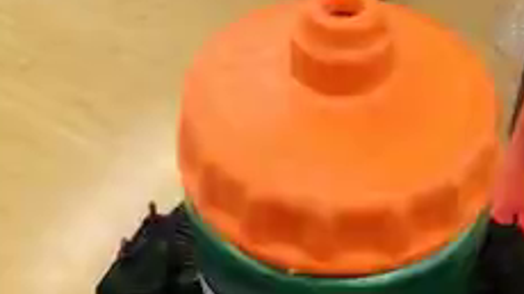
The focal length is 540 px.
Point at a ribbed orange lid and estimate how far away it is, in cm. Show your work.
Location: (340, 117)
Opposite edges: (181, 131), (497, 131)
Span in pixels = 497 - 181 = 316 px
Actual span ≈ 5.9 cm
Depth = focal length * actual span / span in pixels = 540 * 5.9 / 316 = 10.1 cm
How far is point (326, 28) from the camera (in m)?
0.096
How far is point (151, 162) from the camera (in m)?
0.389
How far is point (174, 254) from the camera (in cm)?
14.0
